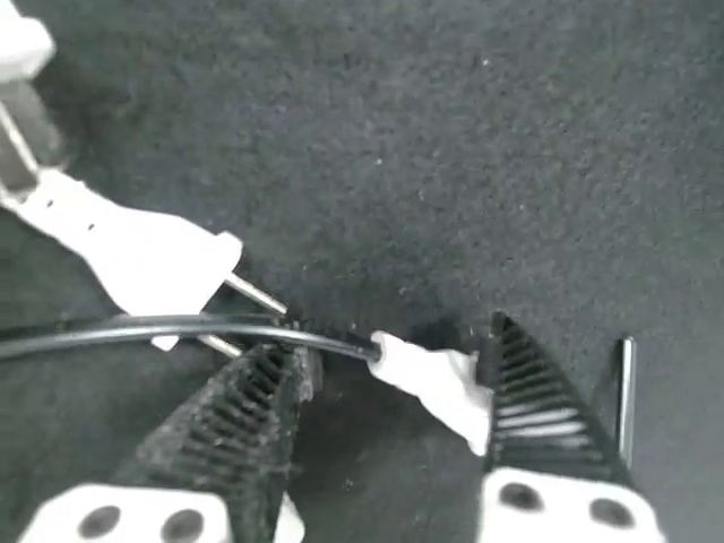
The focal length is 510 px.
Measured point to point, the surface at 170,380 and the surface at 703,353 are 173 mm apart.
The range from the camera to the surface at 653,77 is 134 mm.
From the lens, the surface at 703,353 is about 178 mm away.
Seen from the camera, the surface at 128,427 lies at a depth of 112 mm.
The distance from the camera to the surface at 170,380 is 112 mm.
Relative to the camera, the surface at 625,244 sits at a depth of 149 mm.
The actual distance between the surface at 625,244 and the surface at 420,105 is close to 78 mm.
